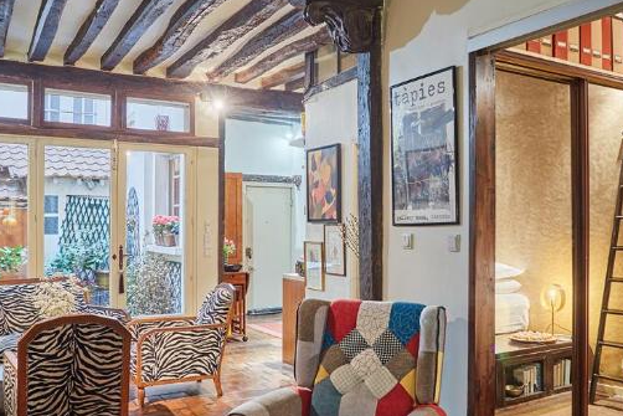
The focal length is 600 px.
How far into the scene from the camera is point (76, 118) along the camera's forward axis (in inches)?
272

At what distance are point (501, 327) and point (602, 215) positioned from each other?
51.1 inches

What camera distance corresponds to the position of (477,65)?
304 centimetres

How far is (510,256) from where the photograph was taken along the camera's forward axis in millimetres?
3663

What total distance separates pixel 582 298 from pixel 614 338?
1147 millimetres

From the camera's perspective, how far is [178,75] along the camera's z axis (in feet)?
23.5

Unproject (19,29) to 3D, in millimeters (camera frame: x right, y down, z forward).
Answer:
(-2704, -1659, 5917)

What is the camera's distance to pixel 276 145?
9787mm

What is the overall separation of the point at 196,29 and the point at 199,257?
278 centimetres

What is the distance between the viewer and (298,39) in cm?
580

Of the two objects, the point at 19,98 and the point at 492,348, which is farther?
the point at 19,98

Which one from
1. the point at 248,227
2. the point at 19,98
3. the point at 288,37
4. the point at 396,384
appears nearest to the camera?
the point at 396,384

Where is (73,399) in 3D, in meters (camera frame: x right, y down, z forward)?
(-1.35, 1.10, 3.52)

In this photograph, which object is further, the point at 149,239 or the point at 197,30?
the point at 149,239

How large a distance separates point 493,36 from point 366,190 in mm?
1255

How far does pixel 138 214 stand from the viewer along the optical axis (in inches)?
280

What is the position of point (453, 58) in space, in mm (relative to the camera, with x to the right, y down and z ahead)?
(773, -796, 3187)

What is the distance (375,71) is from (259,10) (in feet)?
4.99

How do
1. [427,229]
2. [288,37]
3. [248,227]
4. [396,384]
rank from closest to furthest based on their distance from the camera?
[396,384]
[427,229]
[288,37]
[248,227]

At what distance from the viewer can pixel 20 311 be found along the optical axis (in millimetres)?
5395

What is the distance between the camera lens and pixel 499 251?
3.63 m

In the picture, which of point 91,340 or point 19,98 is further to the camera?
point 19,98

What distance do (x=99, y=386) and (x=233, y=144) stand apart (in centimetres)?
625
